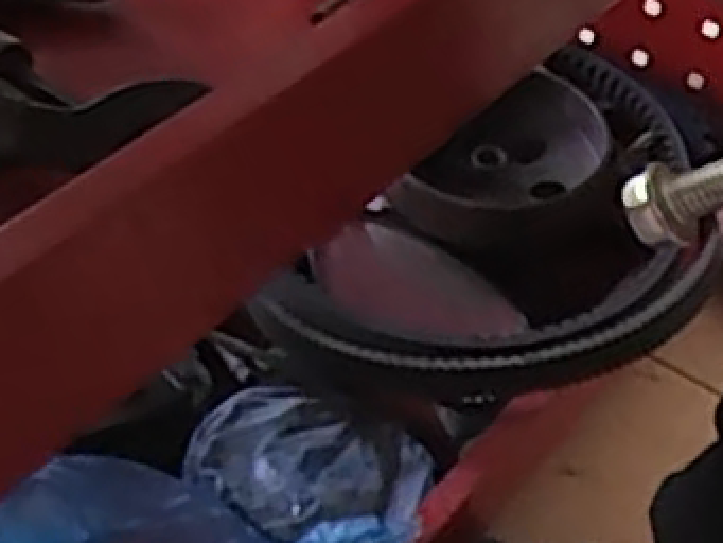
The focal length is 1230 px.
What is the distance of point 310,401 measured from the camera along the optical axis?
23.98 inches

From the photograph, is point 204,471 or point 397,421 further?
point 397,421

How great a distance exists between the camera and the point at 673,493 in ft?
1.869

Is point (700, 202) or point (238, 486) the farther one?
point (238, 486)

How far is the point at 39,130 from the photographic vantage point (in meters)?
0.303

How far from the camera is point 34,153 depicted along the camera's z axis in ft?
1.002

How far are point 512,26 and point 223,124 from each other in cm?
12.4

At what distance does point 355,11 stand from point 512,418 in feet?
1.061

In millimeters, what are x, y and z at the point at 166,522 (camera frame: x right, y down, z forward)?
(-76, 98, 481)

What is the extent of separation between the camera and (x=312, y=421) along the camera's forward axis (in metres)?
0.601

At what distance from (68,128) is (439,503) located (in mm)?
305

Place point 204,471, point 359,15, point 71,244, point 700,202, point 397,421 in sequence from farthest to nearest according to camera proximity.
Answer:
point 397,421 → point 204,471 → point 359,15 → point 71,244 → point 700,202

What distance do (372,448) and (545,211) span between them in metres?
0.163

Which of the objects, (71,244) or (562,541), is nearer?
(71,244)

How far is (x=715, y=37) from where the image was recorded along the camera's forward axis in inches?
29.26

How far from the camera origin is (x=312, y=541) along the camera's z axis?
519 millimetres

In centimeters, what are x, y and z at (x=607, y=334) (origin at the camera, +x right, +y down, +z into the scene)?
(11.6, 2.9, 59.1)

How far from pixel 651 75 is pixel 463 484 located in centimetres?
31.2

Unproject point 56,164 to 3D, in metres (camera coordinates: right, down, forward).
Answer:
(-0.078, -0.027, 0.308)

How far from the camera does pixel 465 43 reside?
33.9 cm

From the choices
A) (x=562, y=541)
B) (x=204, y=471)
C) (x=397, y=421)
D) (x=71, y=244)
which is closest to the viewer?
(x=71, y=244)

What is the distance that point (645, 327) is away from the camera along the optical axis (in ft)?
1.944

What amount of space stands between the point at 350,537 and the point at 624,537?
26.5 centimetres
